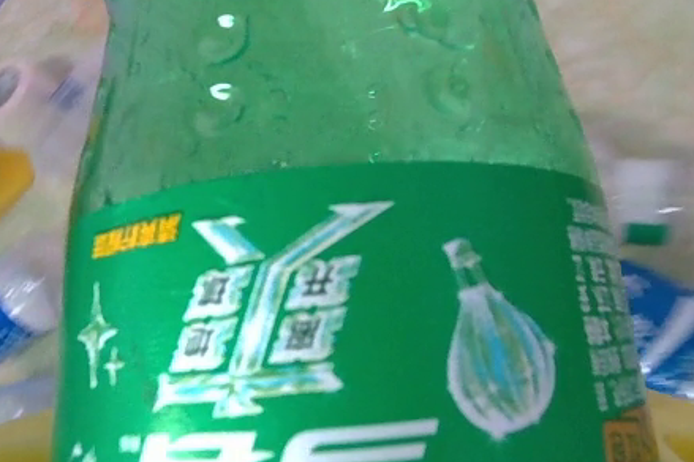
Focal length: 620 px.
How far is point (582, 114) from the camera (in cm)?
34.9
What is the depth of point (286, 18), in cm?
6.6
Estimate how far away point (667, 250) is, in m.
0.273
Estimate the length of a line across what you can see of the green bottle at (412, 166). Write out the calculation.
Actual size: about 5.8 cm
Edge pixels: (81, 166), (592, 166)
Size in the image = 592 - 81 = 511 px
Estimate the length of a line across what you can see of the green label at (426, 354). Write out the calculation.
Actual size: about 5.8 cm
Edge pixels: (62, 354), (634, 354)
Size in the image = 634 - 62 = 572 px
